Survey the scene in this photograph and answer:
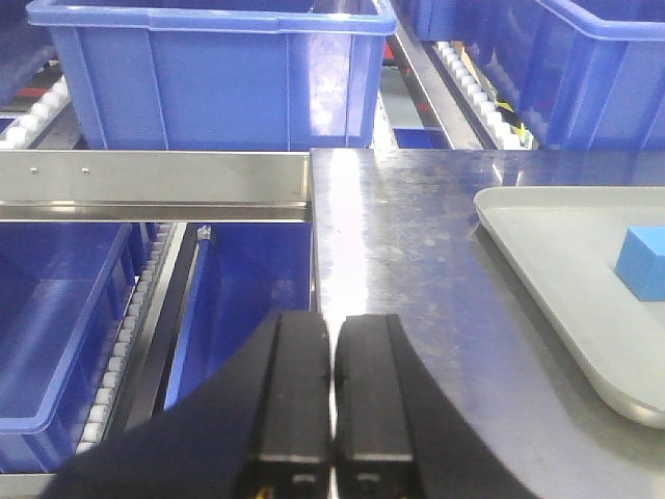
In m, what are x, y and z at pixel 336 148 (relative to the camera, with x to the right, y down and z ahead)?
(0.014, -0.092, 0.590)

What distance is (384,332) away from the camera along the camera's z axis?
107mm

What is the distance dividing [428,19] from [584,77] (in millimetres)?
445

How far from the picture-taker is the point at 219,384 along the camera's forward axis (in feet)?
0.278

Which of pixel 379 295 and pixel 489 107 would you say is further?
pixel 489 107

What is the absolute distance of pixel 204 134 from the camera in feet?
1.862

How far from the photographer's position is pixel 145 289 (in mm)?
1142

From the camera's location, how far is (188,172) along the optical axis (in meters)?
0.581

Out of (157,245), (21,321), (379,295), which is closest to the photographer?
(379,295)

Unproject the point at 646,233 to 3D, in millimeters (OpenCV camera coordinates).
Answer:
(204, 3, 330)

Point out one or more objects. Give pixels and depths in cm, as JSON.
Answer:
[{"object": "brushed-steel rail", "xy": [157, 177], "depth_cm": 58.4}]

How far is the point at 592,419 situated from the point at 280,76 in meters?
0.412

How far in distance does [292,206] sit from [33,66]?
437 mm

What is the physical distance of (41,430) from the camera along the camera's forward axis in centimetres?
71.2

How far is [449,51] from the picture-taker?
86.4 centimetres

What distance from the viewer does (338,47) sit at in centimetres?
51.4

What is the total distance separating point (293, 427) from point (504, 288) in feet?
0.967

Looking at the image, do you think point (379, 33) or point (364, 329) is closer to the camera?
point (364, 329)
